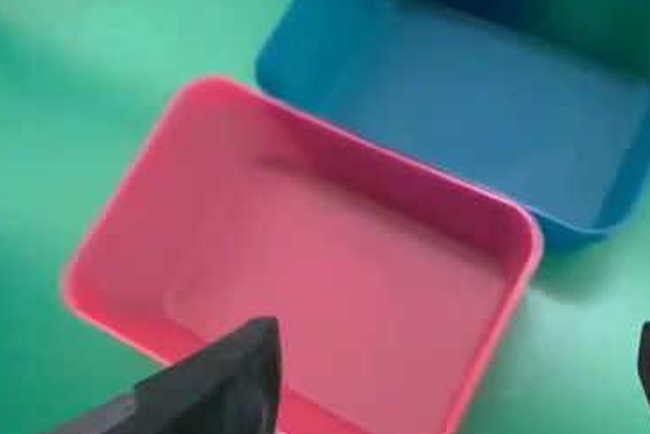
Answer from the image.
To place the blue tray located at (493, 71) at the pink tray located at (300, 279), the robot would have to move it horizontally to the left in the image.
Along the image's vertical axis, the blue tray located at (493, 71) is displaced from the pink tray located at (300, 279) in this direction: up.
